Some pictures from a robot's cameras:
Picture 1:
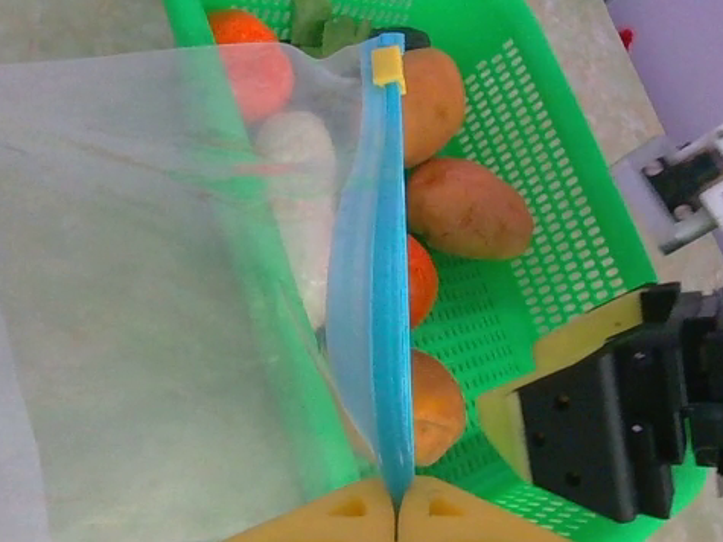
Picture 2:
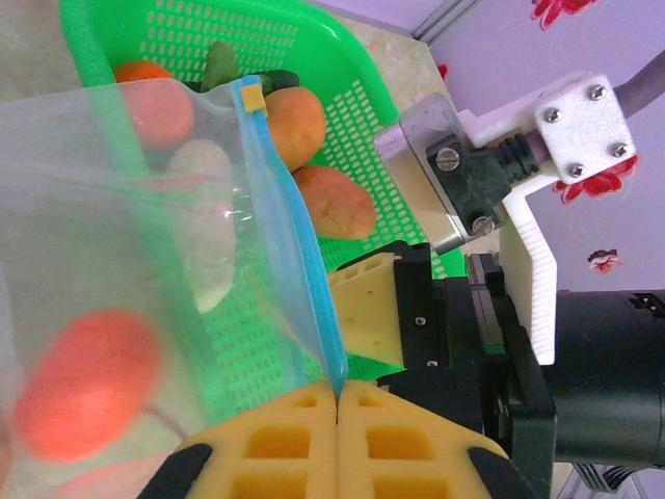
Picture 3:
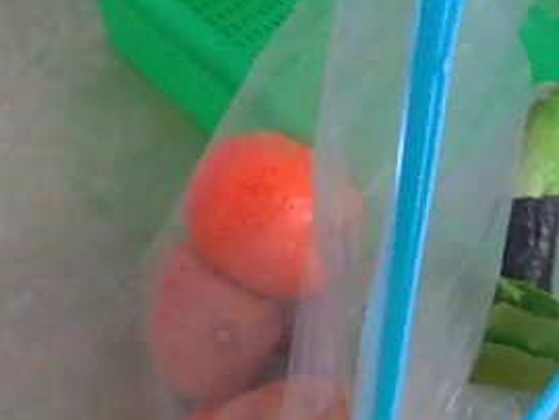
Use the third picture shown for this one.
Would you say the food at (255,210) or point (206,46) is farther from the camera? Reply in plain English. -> Comparing how far the food at (255,210) and point (206,46) are from the camera, the farther is point (206,46).
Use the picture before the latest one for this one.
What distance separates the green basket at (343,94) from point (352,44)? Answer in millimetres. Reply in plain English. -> Measured in 3D, the distance from the green basket at (343,94) to point (352,44) is 46 mm.
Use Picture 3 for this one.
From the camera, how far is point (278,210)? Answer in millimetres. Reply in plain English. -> Along the camera's viewing axis, point (278,210) is 255 mm out.
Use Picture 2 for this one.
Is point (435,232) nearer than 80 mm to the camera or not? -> nope
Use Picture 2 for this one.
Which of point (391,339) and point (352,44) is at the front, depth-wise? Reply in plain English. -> Of point (391,339) and point (352,44), the one in front from the camera's view is point (391,339).
